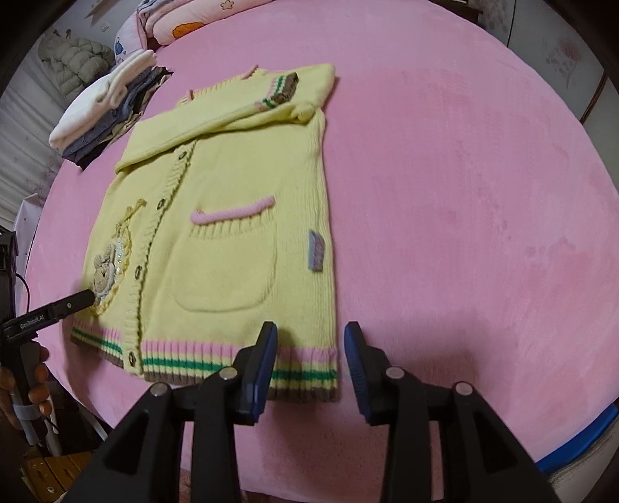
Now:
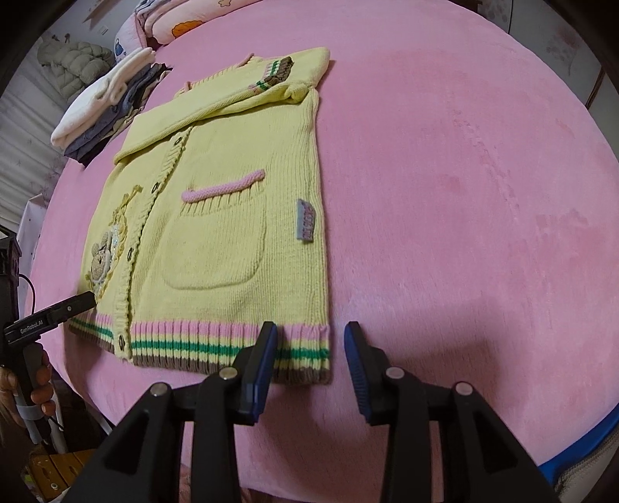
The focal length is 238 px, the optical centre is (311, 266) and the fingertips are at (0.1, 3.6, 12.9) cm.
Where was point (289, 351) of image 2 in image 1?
[300, 373]
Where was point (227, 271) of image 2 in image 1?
[238, 295]
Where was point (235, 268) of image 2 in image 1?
[246, 293]
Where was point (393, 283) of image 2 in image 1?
[395, 312]
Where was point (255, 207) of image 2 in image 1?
[265, 234]
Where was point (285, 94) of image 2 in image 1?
[292, 114]
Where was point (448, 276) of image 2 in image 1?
[444, 305]
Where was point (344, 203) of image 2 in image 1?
[351, 233]
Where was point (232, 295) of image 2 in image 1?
[244, 319]
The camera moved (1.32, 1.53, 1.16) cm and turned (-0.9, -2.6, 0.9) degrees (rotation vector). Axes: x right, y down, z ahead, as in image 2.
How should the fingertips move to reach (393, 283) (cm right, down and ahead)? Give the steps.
Same point in image 1: (395, 312)
Lens distortion: small
Corrected for the turn = (395, 312) rotated by (0.9, 2.6, -0.9) degrees = (408, 307)
Shift in y = 307 - 283 = 24 px
Pixels from centre = 307 - 266 = 41 px
Depth = (focal length × move down - pixels from centre × move ahead) / shift = (238 × 1.53 - 41 × 1.16) / 24 = (364.14 - 47.56) / 24 = 316.58 / 24 = 13.2 cm
Right of the camera ≈ 4.8 cm
Down from the camera ≈ 1.0 cm
From the fingertips = (right, down, depth) - fingertips = (4.8, 1.0, 13.2) - (0.1, 3.6, 12.9) = (4.7, -2.6, 0.3) cm
Would the fingertips close on that exact spot? no
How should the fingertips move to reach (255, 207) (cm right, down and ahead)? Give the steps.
Same point in image 1: (265, 234)
Lens distortion: too large to triangulate
Depth ≈ 15.8 cm
Right of the camera ≈ -3.9 cm
Down from the camera ≈ -4.1 cm
From the fingertips = (right, down, depth) - fingertips = (-3.9, -4.1, 15.8) - (0.1, 3.6, 12.9) = (-4.0, -7.7, 2.9) cm
Would the fingertips close on that exact spot? no
